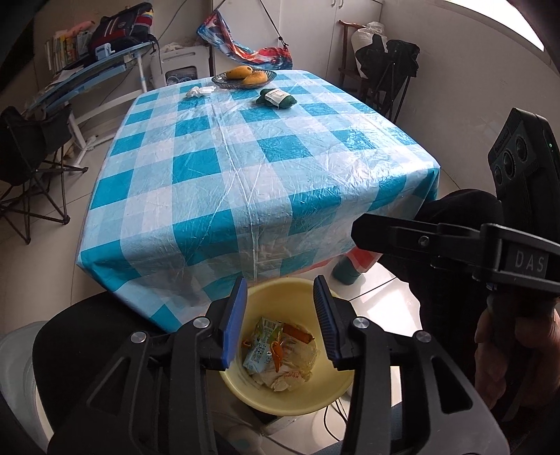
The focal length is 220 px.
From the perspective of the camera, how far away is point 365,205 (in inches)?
9.50

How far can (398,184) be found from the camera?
0.239m

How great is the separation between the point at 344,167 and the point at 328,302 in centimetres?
18.0

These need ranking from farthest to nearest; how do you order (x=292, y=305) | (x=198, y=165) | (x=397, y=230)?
(x=292, y=305) → (x=198, y=165) → (x=397, y=230)

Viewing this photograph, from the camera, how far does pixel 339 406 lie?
0.372 meters

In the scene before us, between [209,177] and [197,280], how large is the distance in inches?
4.56

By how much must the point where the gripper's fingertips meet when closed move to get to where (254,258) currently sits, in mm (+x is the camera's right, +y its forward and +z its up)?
(-26, 109, 0)

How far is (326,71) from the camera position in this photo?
1231mm

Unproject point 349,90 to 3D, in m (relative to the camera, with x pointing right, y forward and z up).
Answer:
(0.535, 1.317, 1.028)

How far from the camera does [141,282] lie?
0.193m

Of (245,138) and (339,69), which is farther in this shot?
(339,69)

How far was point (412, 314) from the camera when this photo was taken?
21.43 inches

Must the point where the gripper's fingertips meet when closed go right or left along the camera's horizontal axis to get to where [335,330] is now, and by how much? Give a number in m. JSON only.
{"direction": "right", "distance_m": 0.023}

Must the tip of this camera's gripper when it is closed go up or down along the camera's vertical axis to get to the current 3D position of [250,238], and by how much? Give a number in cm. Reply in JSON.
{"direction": "up", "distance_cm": 2.5}

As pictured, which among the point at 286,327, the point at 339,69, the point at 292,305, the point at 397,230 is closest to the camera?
the point at 397,230

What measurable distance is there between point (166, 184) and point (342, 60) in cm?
160.2

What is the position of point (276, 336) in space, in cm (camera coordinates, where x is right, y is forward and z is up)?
(-0.3, 40.3, -22.4)

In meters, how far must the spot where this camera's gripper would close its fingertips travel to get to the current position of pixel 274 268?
0.160

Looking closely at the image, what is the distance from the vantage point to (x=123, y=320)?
7.41 inches

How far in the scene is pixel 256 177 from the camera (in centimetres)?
21.4

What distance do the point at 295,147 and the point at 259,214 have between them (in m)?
0.114

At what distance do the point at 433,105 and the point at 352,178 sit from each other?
4.374ft

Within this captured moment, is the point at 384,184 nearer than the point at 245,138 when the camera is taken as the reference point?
Yes

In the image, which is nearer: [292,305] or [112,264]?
[112,264]

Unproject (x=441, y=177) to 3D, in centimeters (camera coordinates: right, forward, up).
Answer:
(100.1, 101.6, 30.6)

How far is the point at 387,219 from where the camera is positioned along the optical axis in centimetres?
9.7

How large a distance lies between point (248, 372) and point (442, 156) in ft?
4.908
